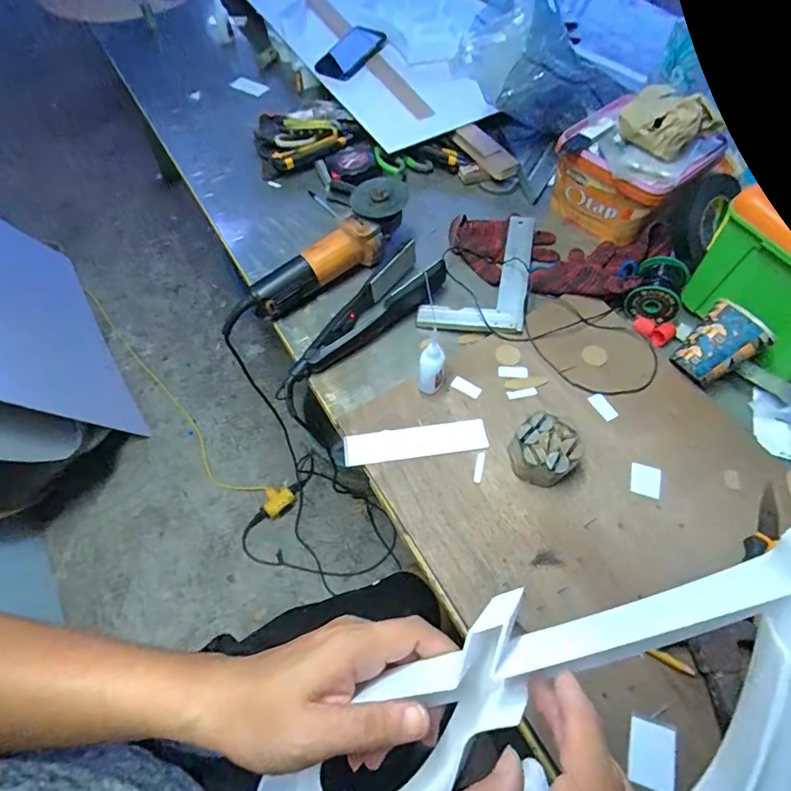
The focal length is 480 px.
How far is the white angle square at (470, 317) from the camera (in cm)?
74.2
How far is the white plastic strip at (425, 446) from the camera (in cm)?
59.7
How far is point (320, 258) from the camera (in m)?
0.691
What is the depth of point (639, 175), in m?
0.708
